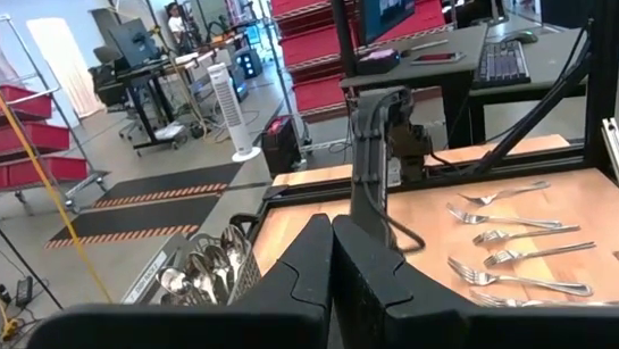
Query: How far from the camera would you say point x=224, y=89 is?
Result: approximately 328.8 centimetres
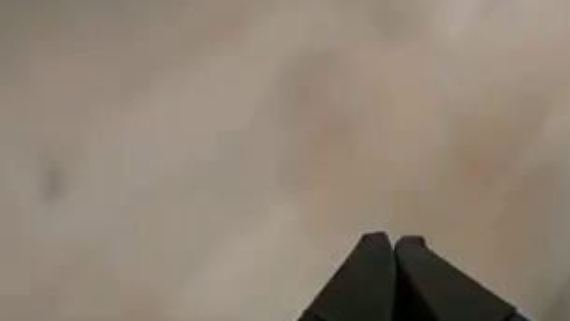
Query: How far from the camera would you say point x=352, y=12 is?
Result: approximately 20.0 centimetres
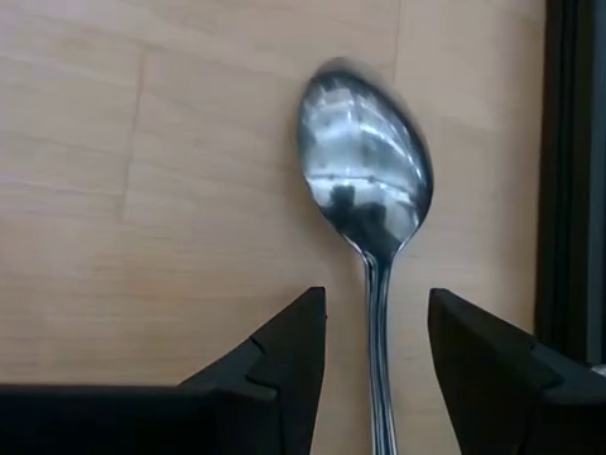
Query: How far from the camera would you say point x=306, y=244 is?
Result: approximately 11.5 centimetres
